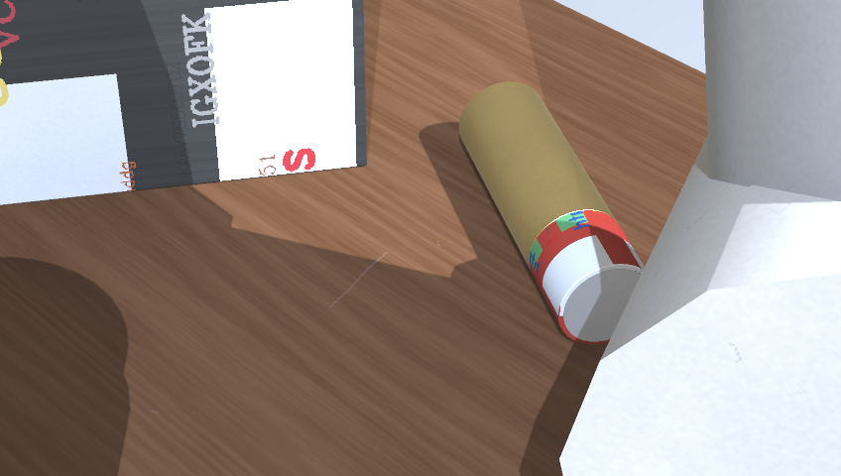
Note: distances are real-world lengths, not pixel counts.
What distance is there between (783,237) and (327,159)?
23.9 cm

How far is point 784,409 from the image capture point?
15.3cm

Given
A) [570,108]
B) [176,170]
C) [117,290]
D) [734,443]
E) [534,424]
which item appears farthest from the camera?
[570,108]

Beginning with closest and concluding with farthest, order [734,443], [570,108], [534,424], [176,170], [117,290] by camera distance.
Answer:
1. [734,443]
2. [534,424]
3. [117,290]
4. [176,170]
5. [570,108]

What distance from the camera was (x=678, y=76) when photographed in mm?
417

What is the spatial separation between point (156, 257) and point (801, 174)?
226mm

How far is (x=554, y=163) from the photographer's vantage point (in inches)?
13.82

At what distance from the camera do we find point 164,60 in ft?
1.17

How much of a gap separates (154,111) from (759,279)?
0.782ft

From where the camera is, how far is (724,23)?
0.515ft

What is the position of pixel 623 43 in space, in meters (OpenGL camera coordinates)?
(0.054, 0.051, -0.430)

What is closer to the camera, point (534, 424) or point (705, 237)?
point (705, 237)

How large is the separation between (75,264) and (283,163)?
0.179ft

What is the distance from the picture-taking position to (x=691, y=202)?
0.568 feet

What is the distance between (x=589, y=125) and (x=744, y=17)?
0.818 ft

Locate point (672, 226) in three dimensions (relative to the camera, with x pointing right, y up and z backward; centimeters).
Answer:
(2.7, 0.1, -17.2)

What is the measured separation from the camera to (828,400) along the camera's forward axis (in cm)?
15.0

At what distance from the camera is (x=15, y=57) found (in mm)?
349

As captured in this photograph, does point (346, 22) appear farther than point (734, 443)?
Yes

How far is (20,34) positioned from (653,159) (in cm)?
14.9

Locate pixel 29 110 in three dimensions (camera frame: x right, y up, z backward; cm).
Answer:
(-8.6, 2.8, -35.8)

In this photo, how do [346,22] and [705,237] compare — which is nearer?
[705,237]

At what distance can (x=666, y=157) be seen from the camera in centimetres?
38.9
